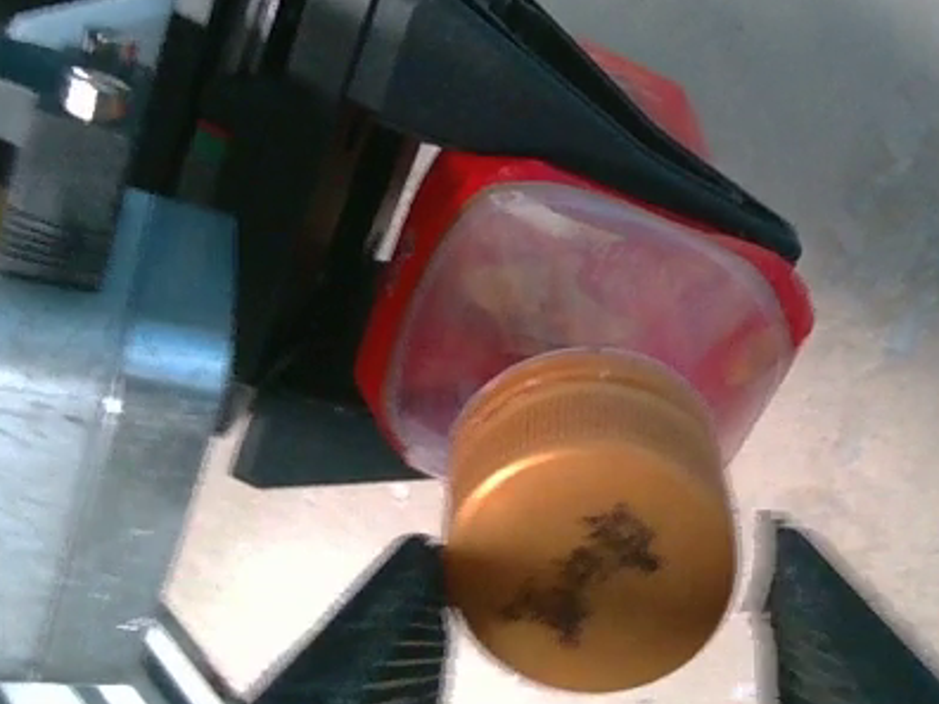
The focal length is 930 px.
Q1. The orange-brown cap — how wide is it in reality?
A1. 2.8 centimetres

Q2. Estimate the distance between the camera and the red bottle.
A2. 12.3 centimetres

